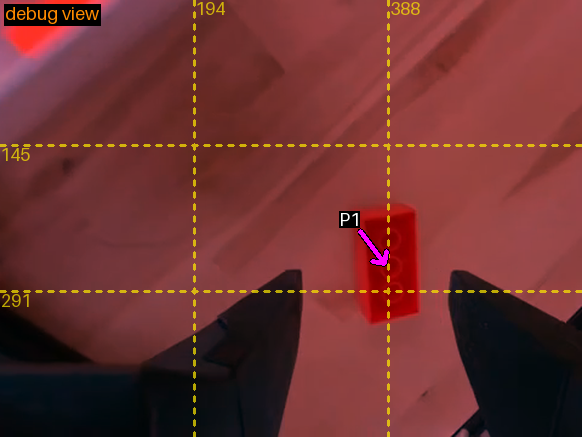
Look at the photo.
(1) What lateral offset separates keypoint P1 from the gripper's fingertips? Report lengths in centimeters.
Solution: 1.2 centimeters to the right.
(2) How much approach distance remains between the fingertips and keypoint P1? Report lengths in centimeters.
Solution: ~11.0 centimeters.
